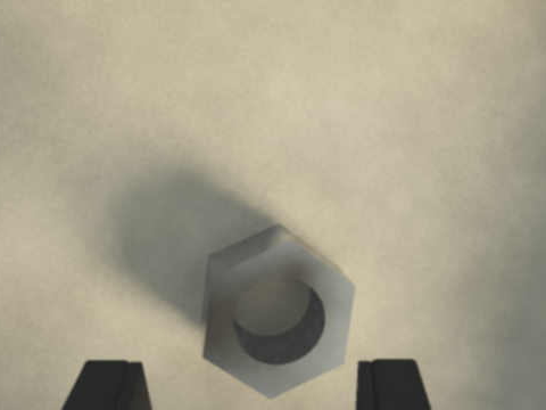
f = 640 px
What distance is the surface at x=306, y=31 from the camera at? Reply in plain English.
Looks like 14.7 cm.
Could you estimate how far the bin at pixel x=327, y=137 is from the camera? Reply in plain English.
Close to 15.2 cm.
The nut at pixel x=291, y=346 is how far from the camera? Reply in plain English.
Close to 15.1 cm.
Distance between the bin at pixel x=327, y=137 and the nut at pixel x=291, y=346 please
Reply in plain English.
Estimated: 5.0 cm.
What distance is the surface at x=407, y=125 from the camera at? Reply in plain English.
The camera is 15.4 cm from the surface at x=407, y=125.
depth of the surface at x=102, y=199
Reply in plain English.
Somewhere near 14.7 cm.
Along the viewing direction, how far away is the surface at x=247, y=116? Reply in plain English.
The depth is 14.9 cm.
